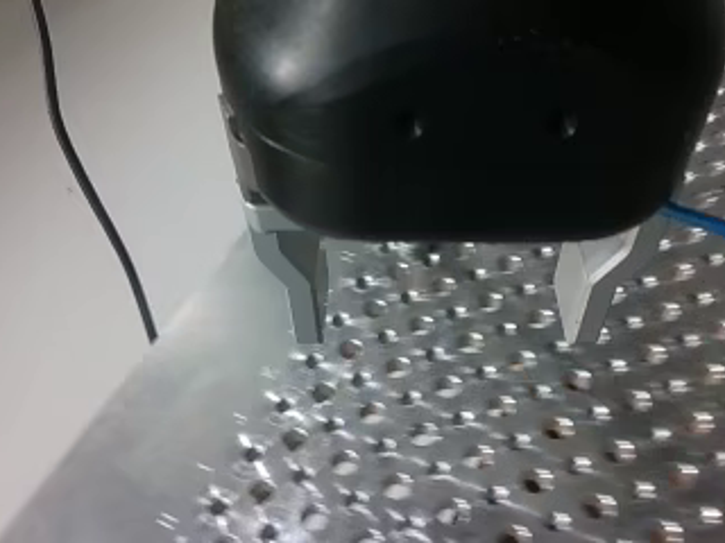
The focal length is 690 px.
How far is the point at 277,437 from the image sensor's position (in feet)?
0.782

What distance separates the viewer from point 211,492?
0.230 metres

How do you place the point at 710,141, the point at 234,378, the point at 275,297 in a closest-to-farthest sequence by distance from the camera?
1. the point at 234,378
2. the point at 275,297
3. the point at 710,141

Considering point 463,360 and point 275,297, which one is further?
point 275,297

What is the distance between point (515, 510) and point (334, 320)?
0.320 feet

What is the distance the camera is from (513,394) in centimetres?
23.6

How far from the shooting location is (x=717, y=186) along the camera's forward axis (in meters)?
0.280

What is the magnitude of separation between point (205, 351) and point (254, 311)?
0.025 meters

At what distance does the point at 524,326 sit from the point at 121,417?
15.0 centimetres

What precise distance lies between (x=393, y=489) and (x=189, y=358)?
3.71 inches

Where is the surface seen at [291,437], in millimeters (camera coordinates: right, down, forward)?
(-25, 58, 238)

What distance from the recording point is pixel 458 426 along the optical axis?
0.760ft

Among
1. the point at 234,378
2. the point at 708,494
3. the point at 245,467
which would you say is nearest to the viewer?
the point at 708,494

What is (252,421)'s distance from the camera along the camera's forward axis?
24.3 centimetres

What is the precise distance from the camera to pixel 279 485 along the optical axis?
8.98 inches

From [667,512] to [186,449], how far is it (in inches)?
6.24

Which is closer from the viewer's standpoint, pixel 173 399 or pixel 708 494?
pixel 708 494

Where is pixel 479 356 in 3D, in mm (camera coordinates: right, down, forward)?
(42, 31, 247)

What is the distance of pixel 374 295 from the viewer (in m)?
0.270

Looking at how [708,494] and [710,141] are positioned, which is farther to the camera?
[710,141]

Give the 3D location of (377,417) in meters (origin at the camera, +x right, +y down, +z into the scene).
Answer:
(0.005, 0.051, 0.239)

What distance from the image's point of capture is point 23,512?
23.5 centimetres

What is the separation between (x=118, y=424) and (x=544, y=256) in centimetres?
17.2
